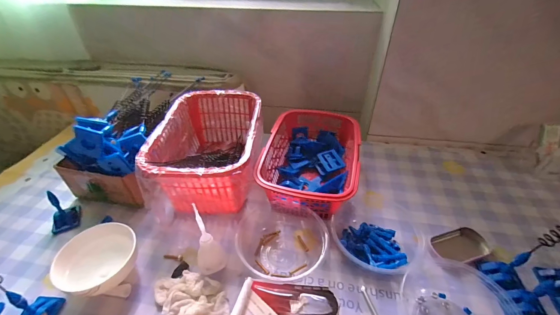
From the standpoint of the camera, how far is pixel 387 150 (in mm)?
542

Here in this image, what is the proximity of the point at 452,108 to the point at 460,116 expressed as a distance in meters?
0.02

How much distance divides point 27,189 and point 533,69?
907 millimetres

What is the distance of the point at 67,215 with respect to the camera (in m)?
0.41

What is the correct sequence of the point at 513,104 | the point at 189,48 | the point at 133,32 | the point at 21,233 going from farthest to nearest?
the point at 189,48, the point at 133,32, the point at 513,104, the point at 21,233

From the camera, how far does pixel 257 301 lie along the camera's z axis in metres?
0.31

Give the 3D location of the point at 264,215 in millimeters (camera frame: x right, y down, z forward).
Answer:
(-25, 92, 423)

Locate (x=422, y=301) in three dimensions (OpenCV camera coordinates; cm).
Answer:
(16.8, 17.0, 31.7)

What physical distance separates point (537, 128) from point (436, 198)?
241 mm

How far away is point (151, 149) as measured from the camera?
38.5 cm

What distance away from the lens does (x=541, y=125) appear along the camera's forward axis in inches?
18.78

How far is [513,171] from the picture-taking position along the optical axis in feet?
1.63

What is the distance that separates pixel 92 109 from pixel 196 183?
0.45 meters

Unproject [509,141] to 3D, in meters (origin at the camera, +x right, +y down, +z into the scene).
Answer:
(0.434, -0.029, 0.507)

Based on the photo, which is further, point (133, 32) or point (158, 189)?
point (133, 32)

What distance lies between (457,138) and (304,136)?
0.997 feet

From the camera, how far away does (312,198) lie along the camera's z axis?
0.37 meters

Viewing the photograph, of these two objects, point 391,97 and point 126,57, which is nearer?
point 391,97

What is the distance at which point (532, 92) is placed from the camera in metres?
0.47

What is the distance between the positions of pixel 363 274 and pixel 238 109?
35.4 cm

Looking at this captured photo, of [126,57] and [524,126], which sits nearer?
[524,126]

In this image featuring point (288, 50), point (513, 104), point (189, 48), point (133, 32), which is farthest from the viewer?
point (189, 48)

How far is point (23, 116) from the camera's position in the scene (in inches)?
26.31
